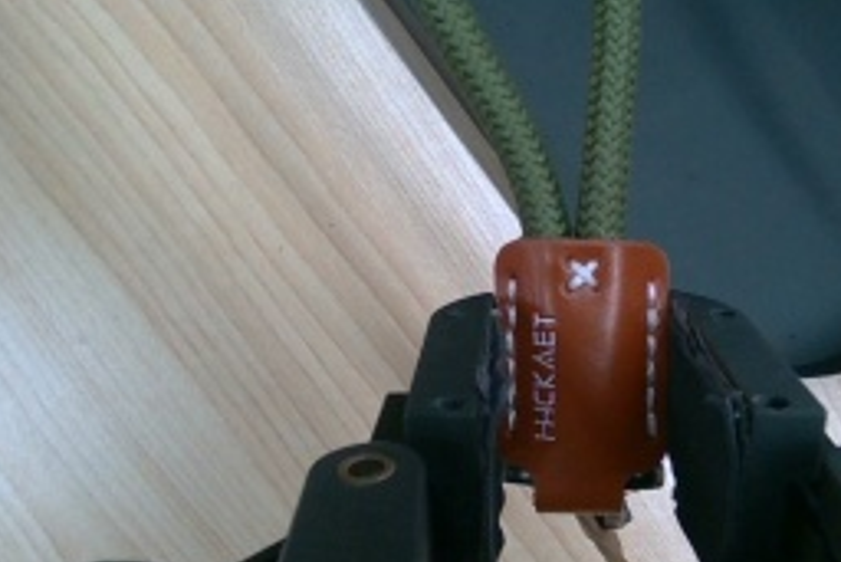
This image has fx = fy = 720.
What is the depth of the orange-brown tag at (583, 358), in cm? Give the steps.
Physical span ≈ 3.6 cm
Endpoints: (583, 241), (583, 511)
Span in pixels = 511 − 241 = 270 px
Distance from the camera = focal length × physical span ÷ span in pixels = 720 × 3.6 ÷ 270 = 9.6 cm
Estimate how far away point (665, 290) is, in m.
0.098
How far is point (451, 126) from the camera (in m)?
0.249
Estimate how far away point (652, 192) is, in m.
0.252
